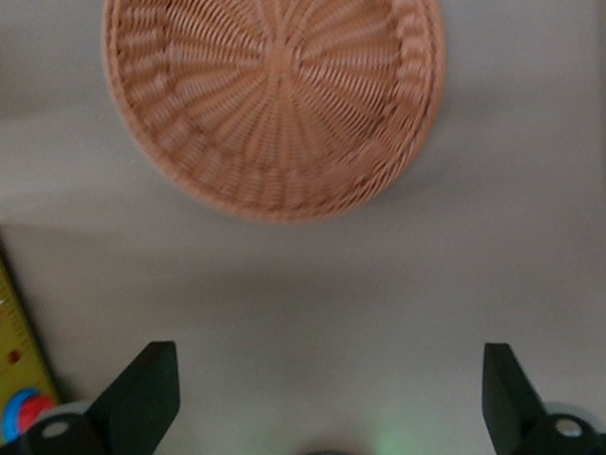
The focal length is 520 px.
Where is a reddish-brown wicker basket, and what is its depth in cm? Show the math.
Location: (272, 43)
Opposite edges: (104, 46), (443, 46)
Apparent span = 443 - 104 = 339 px
Real span ≈ 28.8 cm
Distance from the camera = focal length × real span / apparent span = 520 × 28.8 / 339 = 44.2 cm
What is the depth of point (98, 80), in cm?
50.3
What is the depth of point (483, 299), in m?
0.582
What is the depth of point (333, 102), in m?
0.494
